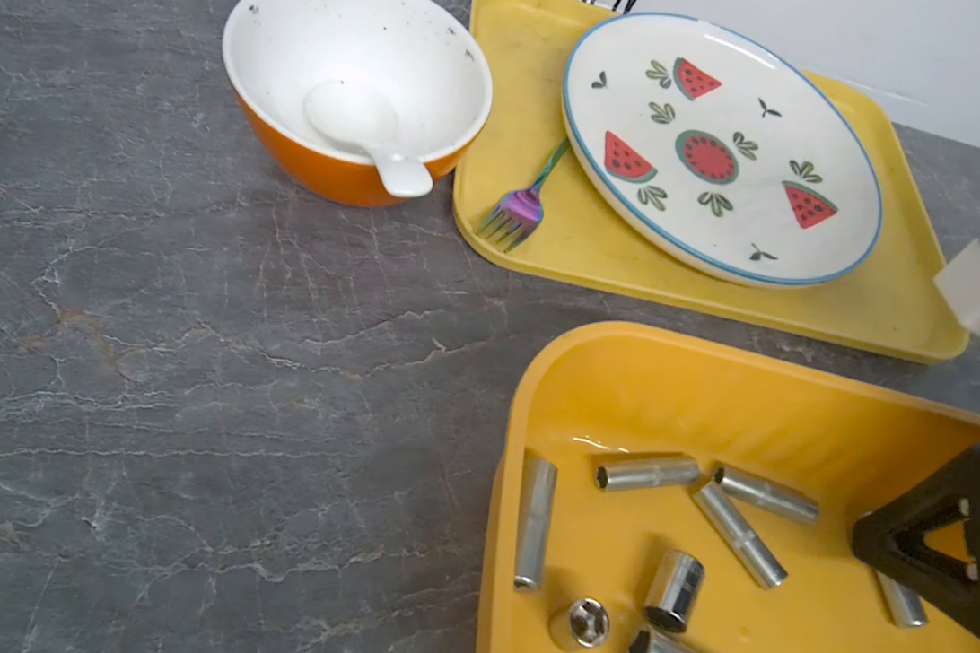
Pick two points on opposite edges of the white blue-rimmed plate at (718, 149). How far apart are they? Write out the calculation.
Actual span ≈ 20.4 cm
Edge pixels: (574, 48), (866, 257)
Span in the image = √((866 − 574)² + (257 − 48)²) = 359 px
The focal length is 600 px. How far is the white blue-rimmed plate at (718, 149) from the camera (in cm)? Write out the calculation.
Distance from the camera = focal length × actual span / span in the image = 600 × 20.4 / 359 = 34.1 cm
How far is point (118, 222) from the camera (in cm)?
26.7
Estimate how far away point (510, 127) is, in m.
0.345
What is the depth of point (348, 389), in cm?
25.7
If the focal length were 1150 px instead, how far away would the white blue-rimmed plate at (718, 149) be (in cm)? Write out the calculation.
Distance from the camera = focal length × actual span / span in the image = 1150 × 20.4 / 359 = 65.3 cm
